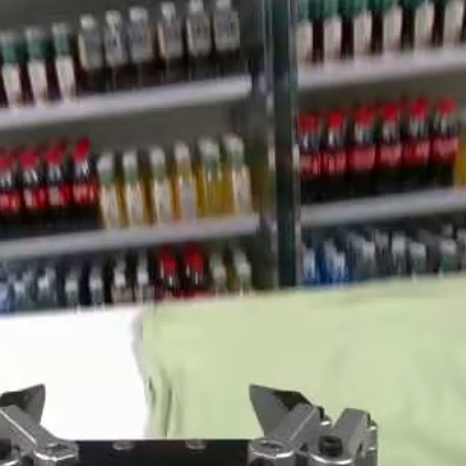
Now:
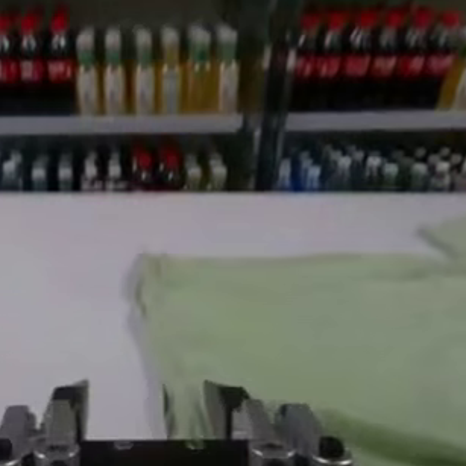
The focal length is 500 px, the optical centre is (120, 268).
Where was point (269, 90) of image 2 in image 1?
[279, 189]
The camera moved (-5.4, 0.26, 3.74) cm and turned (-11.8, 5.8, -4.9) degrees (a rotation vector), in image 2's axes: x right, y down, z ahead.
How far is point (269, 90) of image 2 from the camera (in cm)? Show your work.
Same point in image 1: (279, 189)
Lens distortion: small
Without the rotation = (279, 189) rotated by (11.8, -5.8, 4.9) degrees = (242, 95)
Parallax in x = 242 - 269 = -27 px
Pixels from centre = 242 - 120 = 122 px
Depth = (focal length * move right - pixels from centre * move ahead) / parallax = (500 * (-5.4) - 122 * 3.74) / (-27) = (-2700 - 456.28) / (-27) = -3156.28 / (-27) = 116.9 cm
